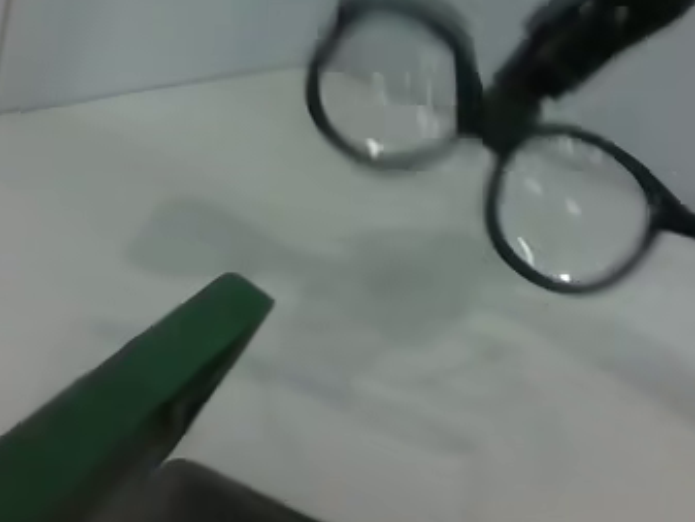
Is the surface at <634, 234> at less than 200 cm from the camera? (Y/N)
Y
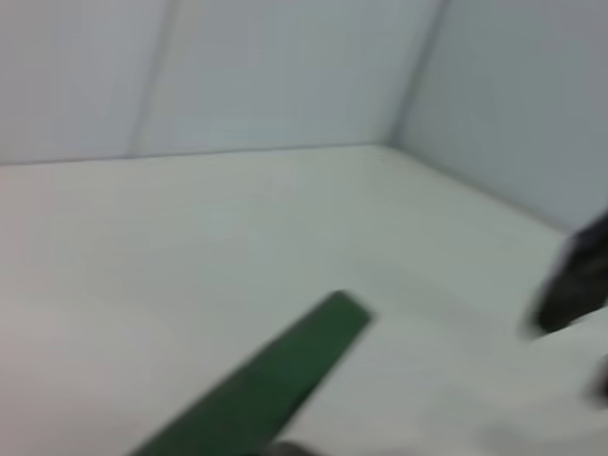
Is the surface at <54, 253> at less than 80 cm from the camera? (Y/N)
Y
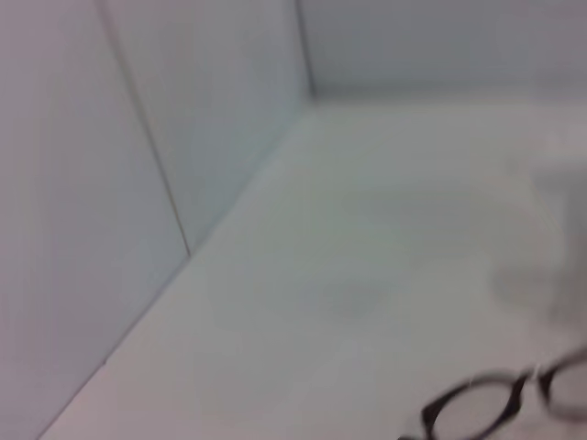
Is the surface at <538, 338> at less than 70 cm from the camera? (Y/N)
Y
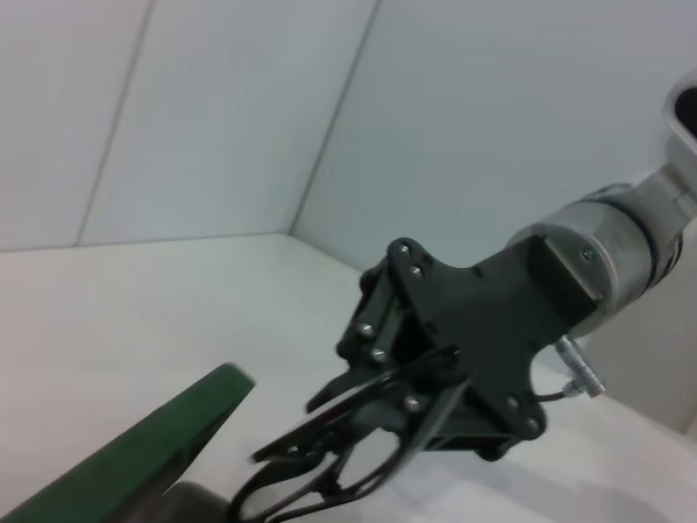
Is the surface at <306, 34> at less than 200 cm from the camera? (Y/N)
Y
